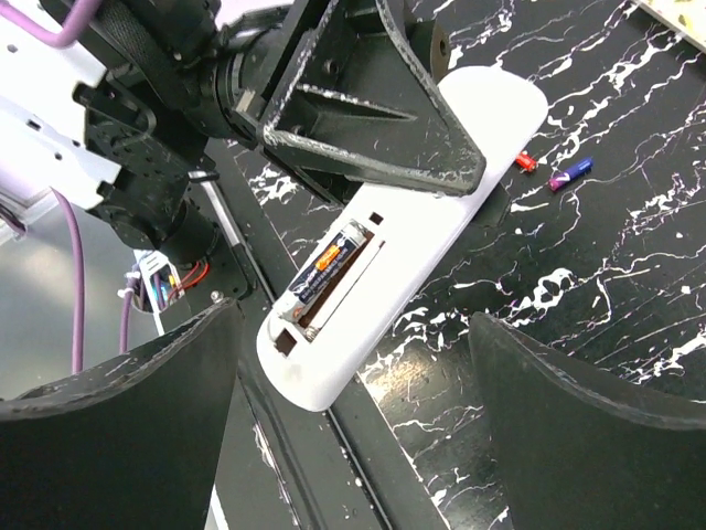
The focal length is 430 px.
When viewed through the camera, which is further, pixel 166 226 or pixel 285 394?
pixel 166 226

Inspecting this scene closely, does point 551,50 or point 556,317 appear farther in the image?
point 551,50

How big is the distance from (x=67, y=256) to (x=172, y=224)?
0.855 feet

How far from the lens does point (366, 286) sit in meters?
0.152

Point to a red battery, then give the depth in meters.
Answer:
(527,162), 0.419 meters

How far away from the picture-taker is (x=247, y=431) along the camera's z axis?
39.7 cm

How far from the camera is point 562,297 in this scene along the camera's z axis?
14.30 inches

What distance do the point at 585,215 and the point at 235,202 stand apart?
391 millimetres

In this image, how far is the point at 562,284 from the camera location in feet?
1.206

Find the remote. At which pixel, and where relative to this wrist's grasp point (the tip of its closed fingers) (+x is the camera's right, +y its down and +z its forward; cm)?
(430, 231), offset (2.7, -3.2, -0.2)

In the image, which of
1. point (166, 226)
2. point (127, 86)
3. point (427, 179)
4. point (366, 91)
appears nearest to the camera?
point (427, 179)

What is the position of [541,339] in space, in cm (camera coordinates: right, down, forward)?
(15.1, 5.8, 35.5)

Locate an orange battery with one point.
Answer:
[328,258]

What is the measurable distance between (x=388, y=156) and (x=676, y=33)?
473mm

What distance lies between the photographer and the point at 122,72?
0.762ft

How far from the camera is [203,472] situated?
0.114 metres

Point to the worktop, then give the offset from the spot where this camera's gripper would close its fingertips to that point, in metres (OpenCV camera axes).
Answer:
(617, 254), offset (0.222, -0.032, 0.214)

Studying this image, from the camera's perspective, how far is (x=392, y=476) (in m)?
0.349

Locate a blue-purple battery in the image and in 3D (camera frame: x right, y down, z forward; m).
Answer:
(571, 173), at (0.200, -0.089, 0.400)

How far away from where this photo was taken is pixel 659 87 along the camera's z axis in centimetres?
41.9

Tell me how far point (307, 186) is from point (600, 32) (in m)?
0.455

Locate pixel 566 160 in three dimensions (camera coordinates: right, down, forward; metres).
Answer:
(0.203, -0.106, 0.416)
